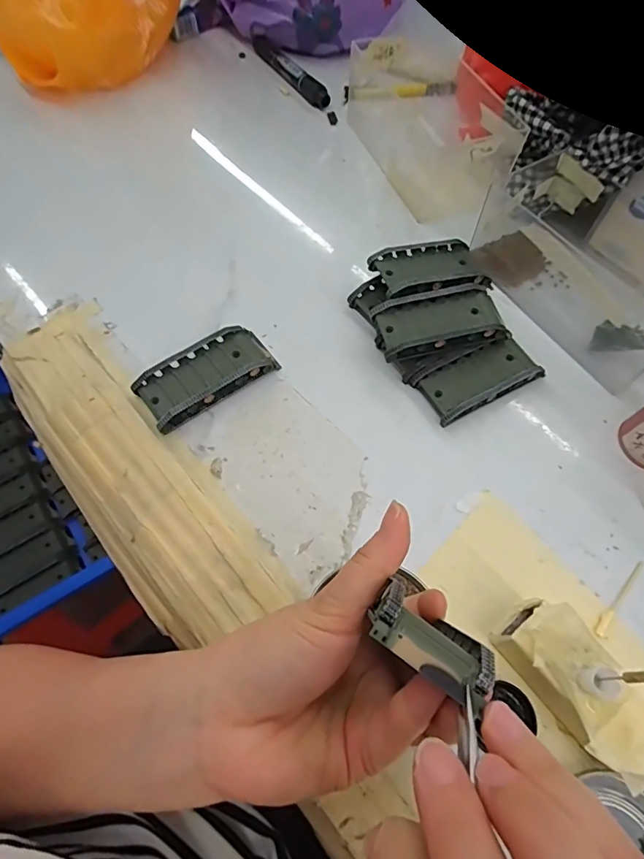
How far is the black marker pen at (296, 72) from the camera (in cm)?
52.7
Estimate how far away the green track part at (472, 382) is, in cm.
34.5
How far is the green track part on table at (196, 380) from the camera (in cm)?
33.6
